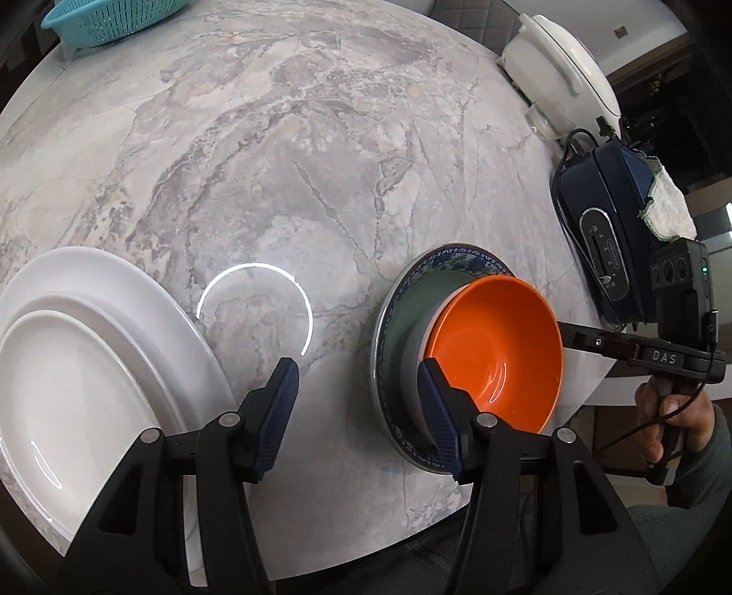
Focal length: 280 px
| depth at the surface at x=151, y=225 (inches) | 6 |
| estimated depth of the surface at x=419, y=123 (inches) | 10 |
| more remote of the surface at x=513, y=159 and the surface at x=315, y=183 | surface at x=513, y=159 |
